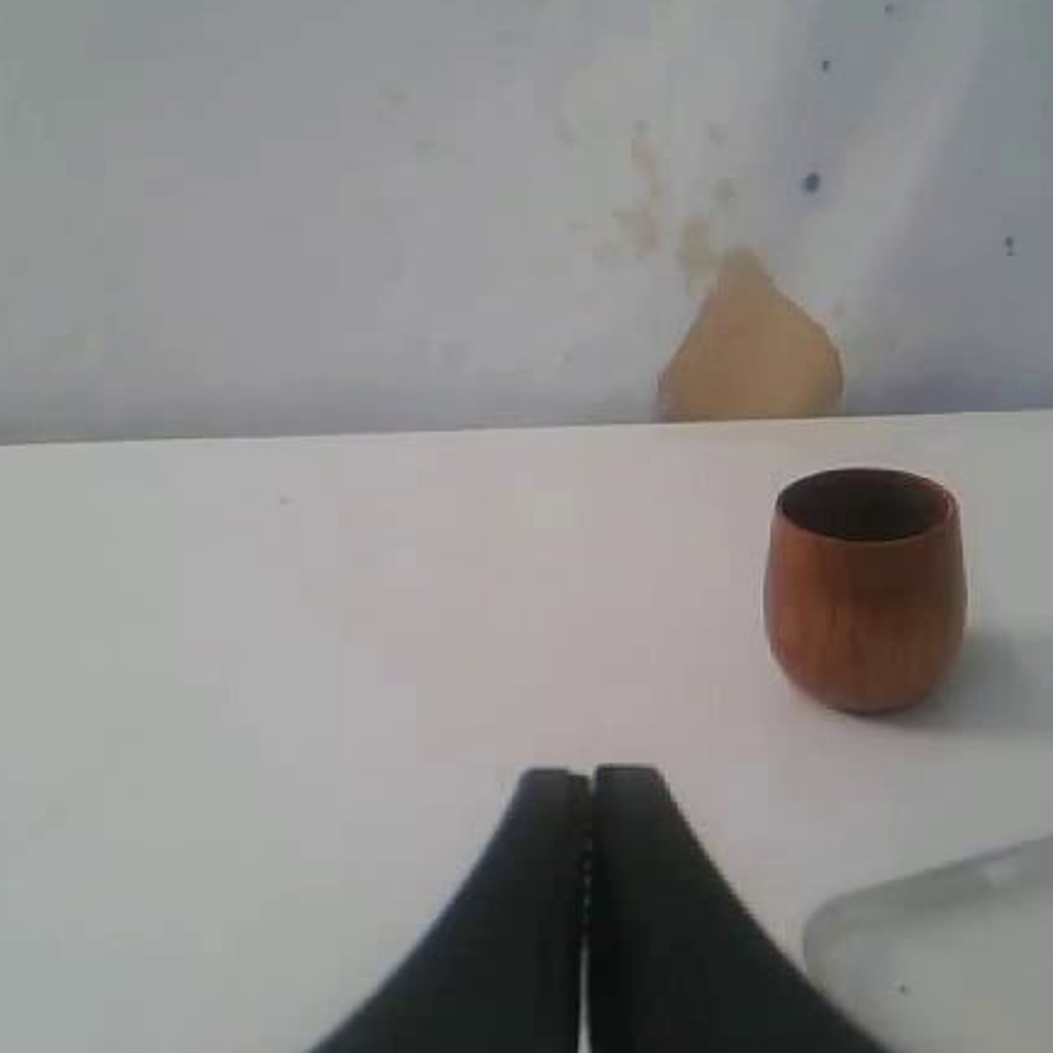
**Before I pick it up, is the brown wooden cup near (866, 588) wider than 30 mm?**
yes

